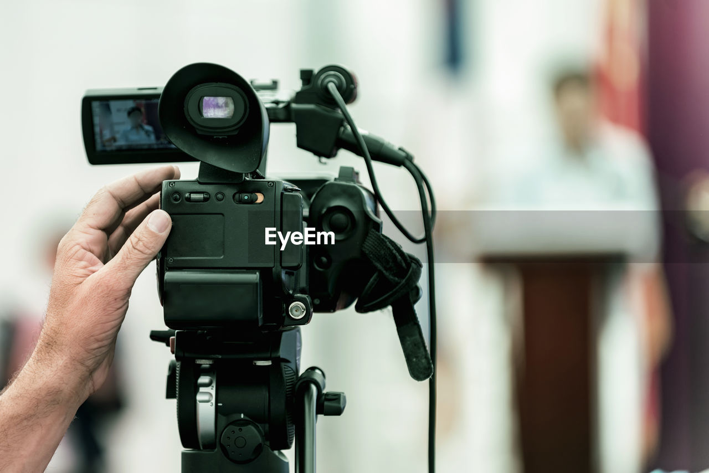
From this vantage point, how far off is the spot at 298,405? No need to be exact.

743mm

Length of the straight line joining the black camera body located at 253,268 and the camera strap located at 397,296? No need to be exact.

133mm

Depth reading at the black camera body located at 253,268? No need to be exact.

685mm

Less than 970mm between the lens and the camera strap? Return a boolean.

True

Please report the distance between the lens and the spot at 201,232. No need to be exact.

686mm

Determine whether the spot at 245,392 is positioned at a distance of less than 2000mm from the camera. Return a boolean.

True

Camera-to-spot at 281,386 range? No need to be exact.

730mm

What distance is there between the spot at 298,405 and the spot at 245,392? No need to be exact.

48mm

